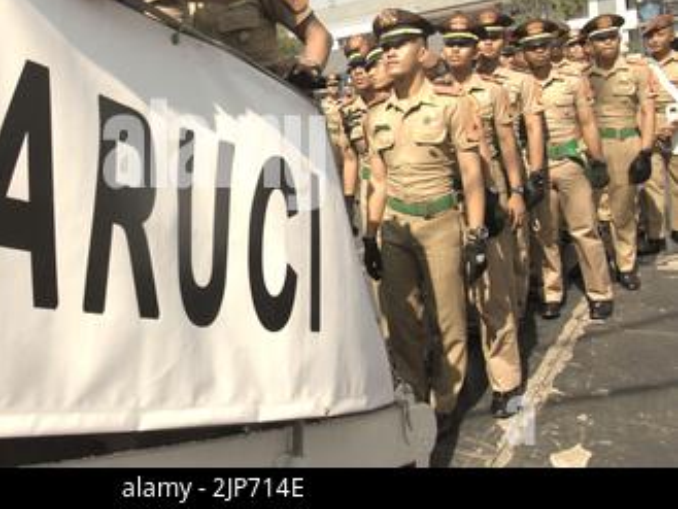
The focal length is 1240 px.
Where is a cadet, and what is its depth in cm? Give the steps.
Position in the image: (423, 213)
Edges: (411, 15), (444, 427)
Size in the image = √((444 − 411)² + (427 − 15)²) = 413 px
Real size ≈ 153.2 cm
Depth = focal length × real size / size in the image = 1240 × 153.2 / 413 = 460.0 cm
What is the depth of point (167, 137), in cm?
288.3
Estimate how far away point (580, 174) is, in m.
5.991
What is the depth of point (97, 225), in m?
2.743
